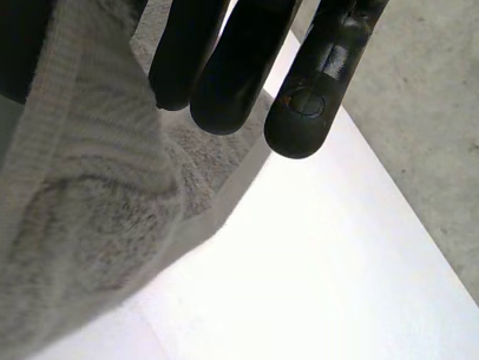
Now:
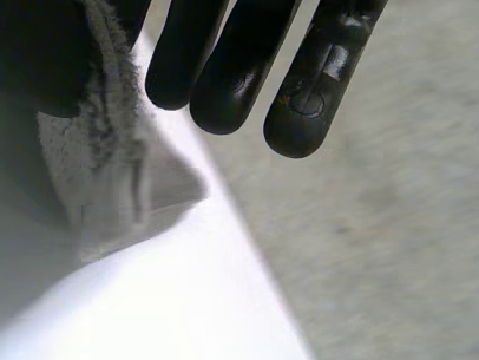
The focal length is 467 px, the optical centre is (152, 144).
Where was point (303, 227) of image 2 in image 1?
[433, 149]
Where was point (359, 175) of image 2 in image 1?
out of view
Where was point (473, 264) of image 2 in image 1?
out of view
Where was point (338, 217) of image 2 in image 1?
[468, 137]
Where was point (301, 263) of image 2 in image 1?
[433, 182]
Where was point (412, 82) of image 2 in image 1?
out of view
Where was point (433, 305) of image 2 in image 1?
out of view
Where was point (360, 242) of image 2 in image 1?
out of view
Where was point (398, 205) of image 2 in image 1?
out of view
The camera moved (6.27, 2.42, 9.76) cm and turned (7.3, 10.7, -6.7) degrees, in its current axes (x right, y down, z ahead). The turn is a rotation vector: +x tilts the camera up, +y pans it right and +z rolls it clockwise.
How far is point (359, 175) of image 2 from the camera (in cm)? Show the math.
Match in image 1: out of view, so can't triangulate
Depth by eye ≈ 53.4 cm
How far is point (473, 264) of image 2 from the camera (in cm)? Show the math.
Match in image 1: out of view, so can't triangulate
Depth by eye ≈ 49.1 cm
